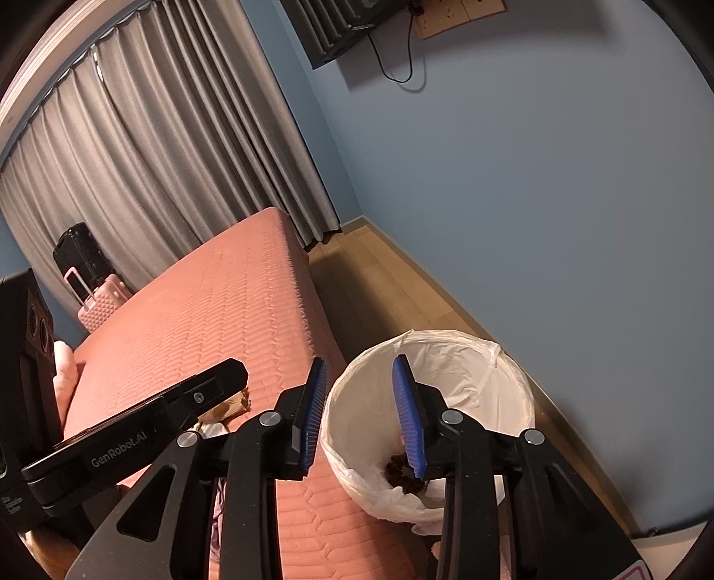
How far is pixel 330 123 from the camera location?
135.7 cm

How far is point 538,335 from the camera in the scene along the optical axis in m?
0.602

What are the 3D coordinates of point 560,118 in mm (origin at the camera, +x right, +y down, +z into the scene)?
(302, -271, 260)

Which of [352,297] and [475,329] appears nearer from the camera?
[475,329]

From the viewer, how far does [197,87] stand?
3.390 feet

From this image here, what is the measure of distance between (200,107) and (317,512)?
182.7cm

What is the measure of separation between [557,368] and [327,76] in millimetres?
1415

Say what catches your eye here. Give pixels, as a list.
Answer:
- pink suitcase [101, 304]

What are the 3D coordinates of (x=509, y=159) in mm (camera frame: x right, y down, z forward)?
(291, -270, 424)

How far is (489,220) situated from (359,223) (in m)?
1.306

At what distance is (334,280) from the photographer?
1.503 m

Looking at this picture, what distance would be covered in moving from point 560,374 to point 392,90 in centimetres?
90.6

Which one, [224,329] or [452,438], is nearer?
[452,438]

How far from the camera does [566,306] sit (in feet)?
1.510

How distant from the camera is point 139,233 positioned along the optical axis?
1.353 meters

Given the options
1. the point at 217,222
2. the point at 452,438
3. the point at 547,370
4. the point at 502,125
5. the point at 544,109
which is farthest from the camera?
the point at 217,222

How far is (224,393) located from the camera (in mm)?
125

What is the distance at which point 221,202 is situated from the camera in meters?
1.471
